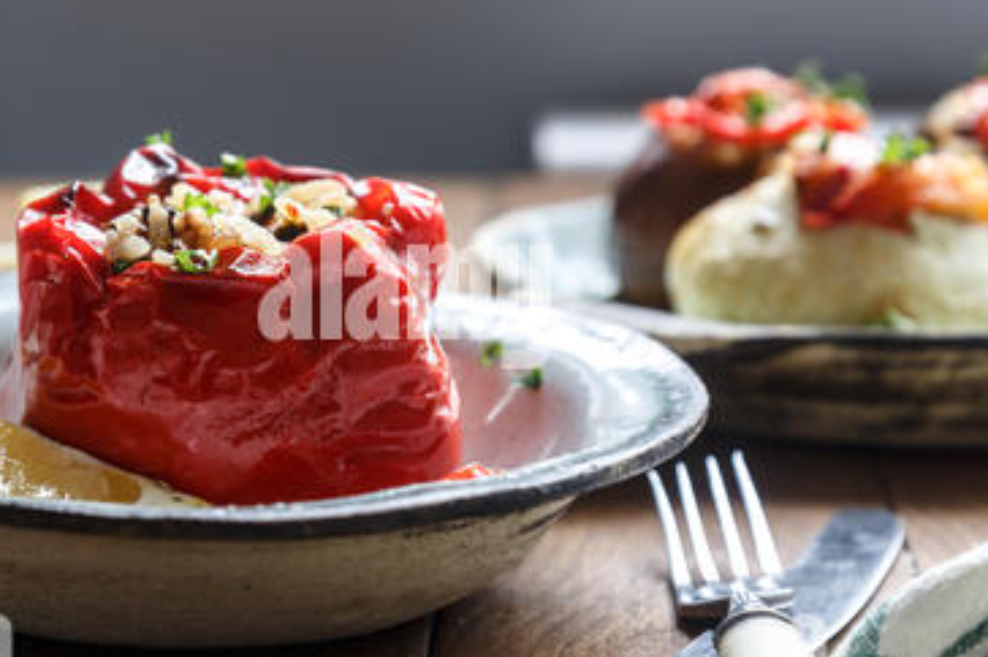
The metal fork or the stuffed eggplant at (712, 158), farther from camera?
The stuffed eggplant.

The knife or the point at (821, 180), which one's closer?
The knife.

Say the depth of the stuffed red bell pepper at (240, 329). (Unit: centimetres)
48.9 cm.

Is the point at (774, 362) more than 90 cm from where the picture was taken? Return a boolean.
False

